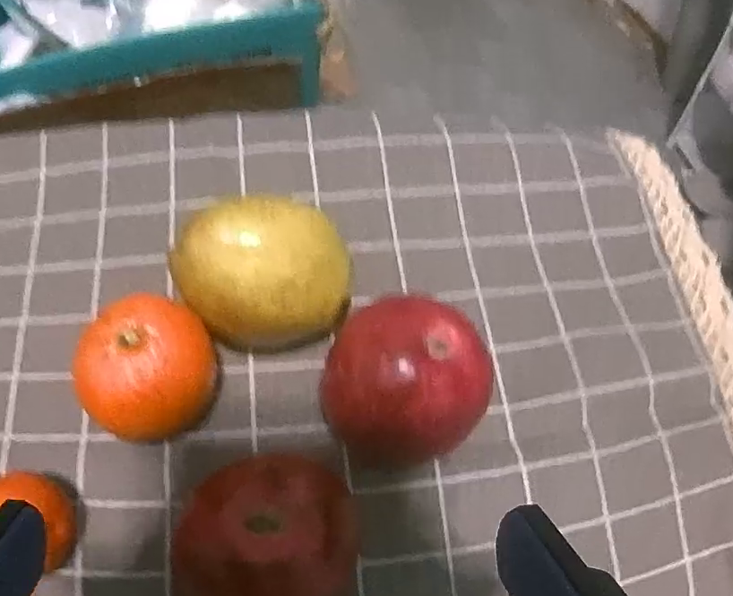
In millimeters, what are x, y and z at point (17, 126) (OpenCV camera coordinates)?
(-315, -170, 424)

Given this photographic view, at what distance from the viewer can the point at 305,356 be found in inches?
10.40

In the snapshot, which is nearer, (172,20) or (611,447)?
(611,447)

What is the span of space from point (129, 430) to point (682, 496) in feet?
0.856

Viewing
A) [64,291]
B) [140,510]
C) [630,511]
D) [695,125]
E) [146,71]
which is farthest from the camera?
[695,125]

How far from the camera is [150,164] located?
29.3cm

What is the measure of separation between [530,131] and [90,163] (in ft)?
0.878

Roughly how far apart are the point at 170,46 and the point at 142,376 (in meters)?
0.348

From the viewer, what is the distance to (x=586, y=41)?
4.091 feet

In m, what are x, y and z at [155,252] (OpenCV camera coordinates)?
(-0.111, -0.026, 0.279)

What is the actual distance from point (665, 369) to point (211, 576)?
0.793 ft

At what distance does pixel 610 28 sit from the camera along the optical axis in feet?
4.371

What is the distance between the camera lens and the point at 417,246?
302 millimetres

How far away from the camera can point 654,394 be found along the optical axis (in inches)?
10.17

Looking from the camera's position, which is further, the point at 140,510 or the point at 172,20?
the point at 172,20

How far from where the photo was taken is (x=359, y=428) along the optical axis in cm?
20.9

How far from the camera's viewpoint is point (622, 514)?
231 mm

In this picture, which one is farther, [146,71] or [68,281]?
[146,71]

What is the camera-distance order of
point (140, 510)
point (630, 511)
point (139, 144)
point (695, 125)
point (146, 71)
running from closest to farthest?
point (140, 510)
point (630, 511)
point (139, 144)
point (146, 71)
point (695, 125)

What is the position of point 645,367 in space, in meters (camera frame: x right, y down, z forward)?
(0.150, 0.032, 0.266)

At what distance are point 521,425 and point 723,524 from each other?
0.409 feet

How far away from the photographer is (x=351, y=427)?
213 mm

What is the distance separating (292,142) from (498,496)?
218mm
